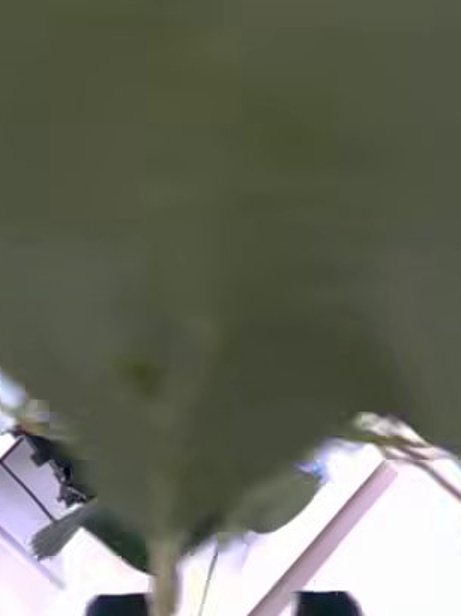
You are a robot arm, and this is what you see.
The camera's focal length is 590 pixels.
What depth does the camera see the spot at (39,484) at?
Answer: 2158 millimetres.
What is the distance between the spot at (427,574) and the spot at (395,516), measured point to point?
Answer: I get 84 millimetres.
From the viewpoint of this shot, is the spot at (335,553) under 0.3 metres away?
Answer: no
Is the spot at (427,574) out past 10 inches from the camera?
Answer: yes
